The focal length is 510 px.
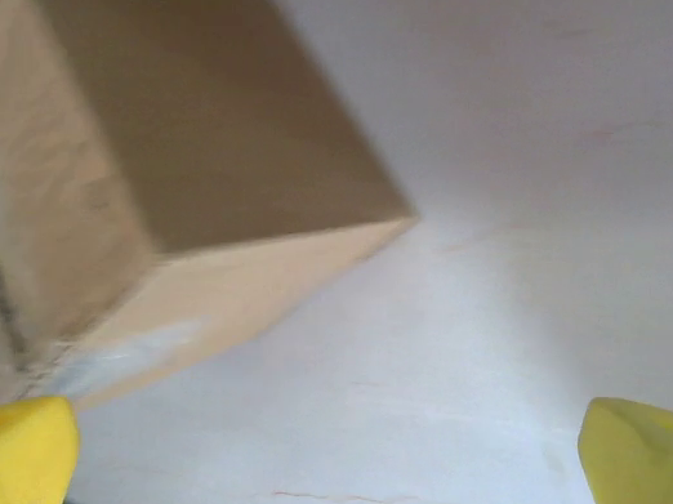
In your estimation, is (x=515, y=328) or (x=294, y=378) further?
(x=294, y=378)

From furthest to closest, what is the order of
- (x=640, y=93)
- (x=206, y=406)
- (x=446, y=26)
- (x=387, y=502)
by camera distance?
(x=206, y=406)
(x=387, y=502)
(x=446, y=26)
(x=640, y=93)

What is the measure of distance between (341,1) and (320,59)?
3.0cm

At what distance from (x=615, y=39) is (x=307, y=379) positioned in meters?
0.222

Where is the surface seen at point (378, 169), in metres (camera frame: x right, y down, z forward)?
(0.020, -0.040, 0.243)

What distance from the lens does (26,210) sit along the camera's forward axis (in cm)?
12.7

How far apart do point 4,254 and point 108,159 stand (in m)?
0.051

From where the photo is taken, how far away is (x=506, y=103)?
0.726ft

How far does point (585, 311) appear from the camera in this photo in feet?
0.713

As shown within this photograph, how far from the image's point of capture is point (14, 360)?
138 mm

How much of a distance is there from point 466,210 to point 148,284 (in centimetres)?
16.2

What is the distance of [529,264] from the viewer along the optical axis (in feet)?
0.742

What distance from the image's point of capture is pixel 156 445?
0.367 m

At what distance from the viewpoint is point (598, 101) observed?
204 mm

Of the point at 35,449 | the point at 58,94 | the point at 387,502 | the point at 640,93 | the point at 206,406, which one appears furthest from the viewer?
the point at 206,406

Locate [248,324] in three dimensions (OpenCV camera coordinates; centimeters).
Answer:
(-4.3, 3.5, 24.7)

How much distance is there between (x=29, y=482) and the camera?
81 millimetres

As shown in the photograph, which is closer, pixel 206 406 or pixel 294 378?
pixel 294 378

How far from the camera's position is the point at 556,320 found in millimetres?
223

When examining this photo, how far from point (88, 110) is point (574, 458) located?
23.4cm

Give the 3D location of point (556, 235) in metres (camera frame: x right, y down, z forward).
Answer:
(0.094, -0.007, 0.219)

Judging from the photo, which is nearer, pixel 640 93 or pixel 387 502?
pixel 640 93

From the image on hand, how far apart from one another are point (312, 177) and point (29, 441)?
0.124 metres
